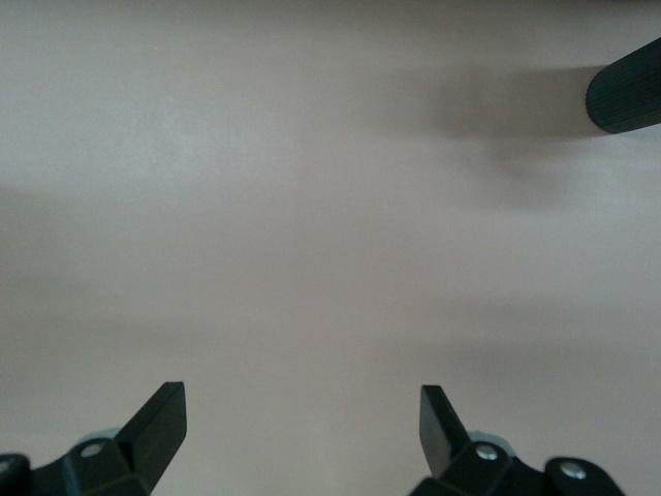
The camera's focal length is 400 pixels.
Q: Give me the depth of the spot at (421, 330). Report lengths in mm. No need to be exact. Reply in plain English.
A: 603 mm, roughly.
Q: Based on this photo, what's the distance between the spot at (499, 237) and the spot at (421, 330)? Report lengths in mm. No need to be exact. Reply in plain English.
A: Looks like 178 mm.
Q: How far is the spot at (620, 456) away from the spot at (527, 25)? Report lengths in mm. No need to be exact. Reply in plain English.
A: 658 mm or so.
